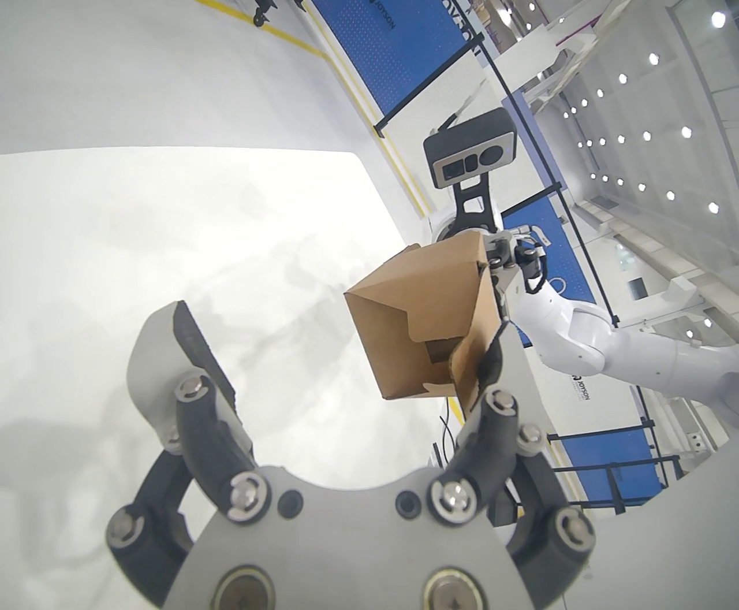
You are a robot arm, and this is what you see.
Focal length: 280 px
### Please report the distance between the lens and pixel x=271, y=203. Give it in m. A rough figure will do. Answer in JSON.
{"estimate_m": 0.40}

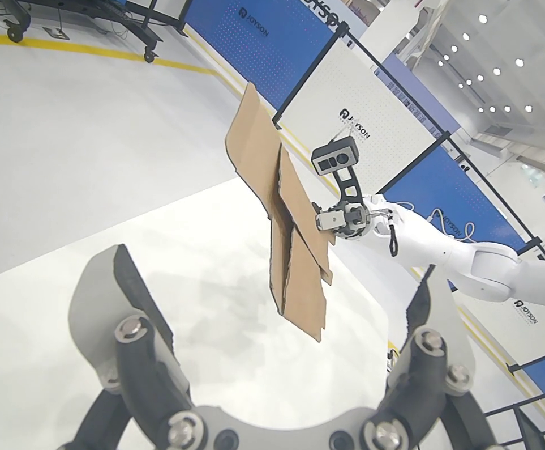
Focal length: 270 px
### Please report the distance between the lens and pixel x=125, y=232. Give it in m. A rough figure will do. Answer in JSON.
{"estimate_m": 0.40}

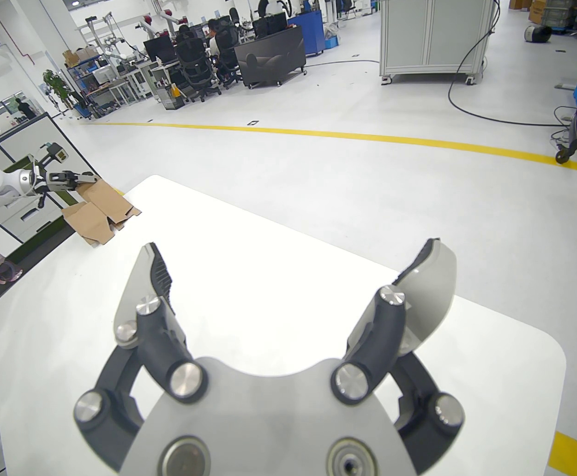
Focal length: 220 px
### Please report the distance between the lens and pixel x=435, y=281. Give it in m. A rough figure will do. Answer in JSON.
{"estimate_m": 0.08}

